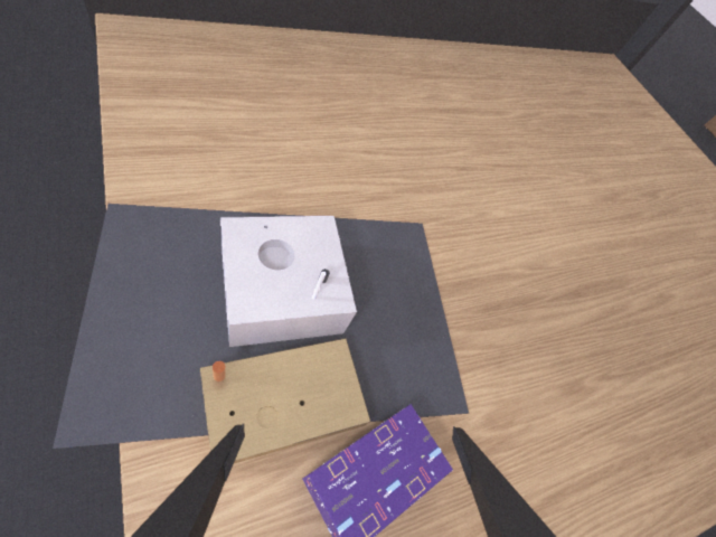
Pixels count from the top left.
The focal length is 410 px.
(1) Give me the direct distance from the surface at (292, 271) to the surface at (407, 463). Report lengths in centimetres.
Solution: Around 22 cm
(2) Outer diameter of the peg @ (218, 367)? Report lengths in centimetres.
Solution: Around 1 cm
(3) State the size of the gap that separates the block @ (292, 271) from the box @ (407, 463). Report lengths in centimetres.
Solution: Around 10 cm
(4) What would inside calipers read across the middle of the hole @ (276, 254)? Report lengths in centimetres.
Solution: Around 4 cm
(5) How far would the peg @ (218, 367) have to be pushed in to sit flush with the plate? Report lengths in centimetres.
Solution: Around 3 cm
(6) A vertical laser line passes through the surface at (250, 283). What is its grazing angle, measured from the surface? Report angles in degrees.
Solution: Around 90 deg
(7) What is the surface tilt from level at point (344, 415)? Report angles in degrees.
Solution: Around 0 deg
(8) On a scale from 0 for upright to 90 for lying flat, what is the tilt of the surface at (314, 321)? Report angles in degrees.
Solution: Around 1 deg
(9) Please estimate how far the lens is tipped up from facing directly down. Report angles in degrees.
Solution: Around 35 deg
